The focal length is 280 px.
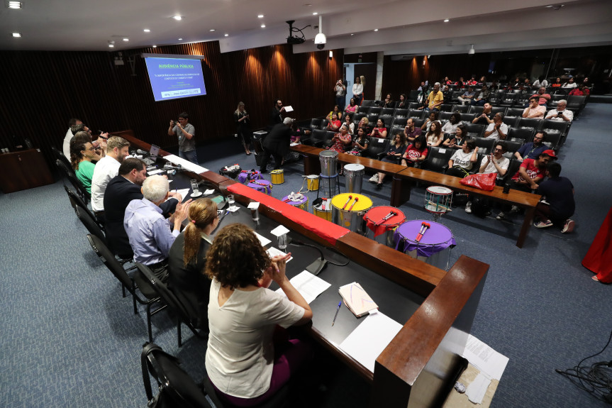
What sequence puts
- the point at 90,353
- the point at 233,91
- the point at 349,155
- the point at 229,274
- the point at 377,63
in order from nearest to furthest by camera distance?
the point at 229,274 → the point at 90,353 → the point at 349,155 → the point at 233,91 → the point at 377,63

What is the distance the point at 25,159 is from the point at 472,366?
8.66 meters

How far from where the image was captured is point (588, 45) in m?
11.5

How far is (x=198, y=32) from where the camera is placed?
575 centimetres

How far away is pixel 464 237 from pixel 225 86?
9009 mm

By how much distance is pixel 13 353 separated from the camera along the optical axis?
7.90ft

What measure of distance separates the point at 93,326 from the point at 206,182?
1878 mm

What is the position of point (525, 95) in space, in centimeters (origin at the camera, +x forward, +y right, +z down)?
(1140, 905, -447)

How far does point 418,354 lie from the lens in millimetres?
1176

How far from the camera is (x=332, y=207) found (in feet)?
10.9

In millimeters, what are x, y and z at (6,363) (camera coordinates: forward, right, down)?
(2320, -2507, 1337)

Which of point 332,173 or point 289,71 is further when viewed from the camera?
point 289,71

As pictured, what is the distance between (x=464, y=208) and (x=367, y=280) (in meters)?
3.62

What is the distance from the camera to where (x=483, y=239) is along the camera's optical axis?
3811 mm

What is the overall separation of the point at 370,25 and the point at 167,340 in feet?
20.9

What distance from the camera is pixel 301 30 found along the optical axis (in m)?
7.13

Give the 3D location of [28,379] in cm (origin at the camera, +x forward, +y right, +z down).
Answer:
(219, -219, 138)

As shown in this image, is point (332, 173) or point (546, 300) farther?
point (332, 173)

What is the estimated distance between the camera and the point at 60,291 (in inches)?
121

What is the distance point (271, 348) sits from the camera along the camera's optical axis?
1503mm

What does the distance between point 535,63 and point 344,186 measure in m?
21.9

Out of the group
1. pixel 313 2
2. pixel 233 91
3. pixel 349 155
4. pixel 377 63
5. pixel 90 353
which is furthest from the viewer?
pixel 377 63

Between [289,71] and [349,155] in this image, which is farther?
[289,71]
